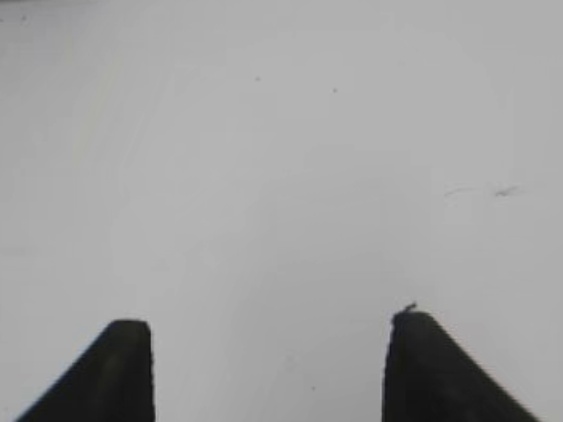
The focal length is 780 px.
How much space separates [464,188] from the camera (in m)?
0.378

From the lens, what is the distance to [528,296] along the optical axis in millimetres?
348

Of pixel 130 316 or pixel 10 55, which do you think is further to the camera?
pixel 10 55

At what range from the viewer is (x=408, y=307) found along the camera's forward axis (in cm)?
34.1

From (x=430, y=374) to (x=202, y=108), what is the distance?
1.035 feet

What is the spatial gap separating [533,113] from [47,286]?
25.3 cm

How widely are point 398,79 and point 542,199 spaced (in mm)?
98

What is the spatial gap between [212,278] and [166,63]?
0.131 metres

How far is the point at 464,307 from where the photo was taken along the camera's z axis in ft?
1.130

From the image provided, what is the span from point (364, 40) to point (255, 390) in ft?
0.681

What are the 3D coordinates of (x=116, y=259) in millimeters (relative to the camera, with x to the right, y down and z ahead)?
(-73, 21, 349)

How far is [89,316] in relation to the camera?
1.093 feet

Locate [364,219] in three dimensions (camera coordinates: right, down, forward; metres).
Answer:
(0.039, 0.004, 0.367)

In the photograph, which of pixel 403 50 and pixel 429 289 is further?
pixel 403 50

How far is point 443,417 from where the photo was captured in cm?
9.1

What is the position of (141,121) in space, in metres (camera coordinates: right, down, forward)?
(-0.070, -0.045, 0.393)

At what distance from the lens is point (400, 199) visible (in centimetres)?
37.4

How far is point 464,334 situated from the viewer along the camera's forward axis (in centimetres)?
33.6

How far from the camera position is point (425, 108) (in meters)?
0.405

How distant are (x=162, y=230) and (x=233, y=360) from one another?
0.234 ft

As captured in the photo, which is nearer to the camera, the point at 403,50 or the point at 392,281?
the point at 392,281
